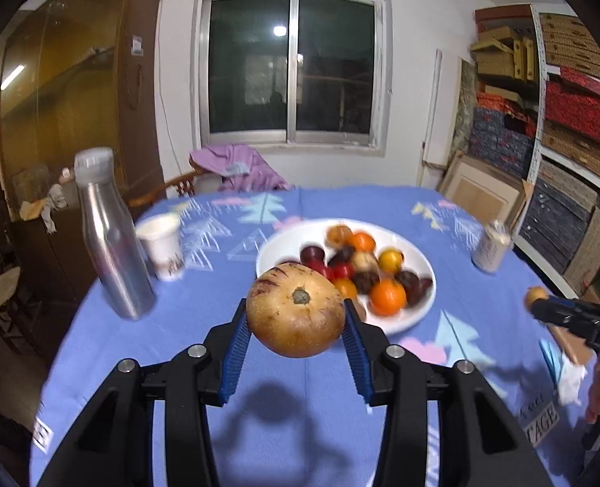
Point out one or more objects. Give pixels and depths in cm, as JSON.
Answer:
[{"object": "drink can", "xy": [491, 246], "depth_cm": 34.9}, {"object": "silver bottle", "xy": [109, 242], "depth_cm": 21.0}, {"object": "white plate", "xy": [275, 242], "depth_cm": 38.2}, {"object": "blue patterned cloth", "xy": [258, 400], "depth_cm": 19.8}, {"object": "white paper cup", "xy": [162, 246], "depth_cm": 30.4}]

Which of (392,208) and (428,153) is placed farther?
(428,153)

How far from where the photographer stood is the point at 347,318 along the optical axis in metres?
0.105

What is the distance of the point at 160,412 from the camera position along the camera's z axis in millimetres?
166

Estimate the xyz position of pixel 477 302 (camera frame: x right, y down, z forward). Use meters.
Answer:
(0.291, 0.095, 0.311)

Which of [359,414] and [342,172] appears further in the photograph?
[342,172]

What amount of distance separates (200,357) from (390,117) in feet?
5.163

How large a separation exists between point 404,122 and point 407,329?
1442 millimetres

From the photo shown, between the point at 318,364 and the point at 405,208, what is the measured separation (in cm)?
48.4

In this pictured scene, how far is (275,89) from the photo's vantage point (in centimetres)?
125.6

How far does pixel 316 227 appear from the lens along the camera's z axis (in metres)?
0.432

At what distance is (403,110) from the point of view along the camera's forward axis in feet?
4.118

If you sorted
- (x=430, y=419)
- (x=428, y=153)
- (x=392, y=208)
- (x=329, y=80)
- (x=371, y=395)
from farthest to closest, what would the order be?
(x=428, y=153) > (x=329, y=80) > (x=392, y=208) > (x=430, y=419) > (x=371, y=395)

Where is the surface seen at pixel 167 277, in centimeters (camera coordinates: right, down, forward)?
(-20.5, 5.3, 33.3)

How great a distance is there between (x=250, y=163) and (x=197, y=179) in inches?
16.91

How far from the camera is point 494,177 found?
1.015 metres

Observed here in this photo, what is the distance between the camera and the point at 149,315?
27.4 centimetres

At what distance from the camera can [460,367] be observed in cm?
6.3
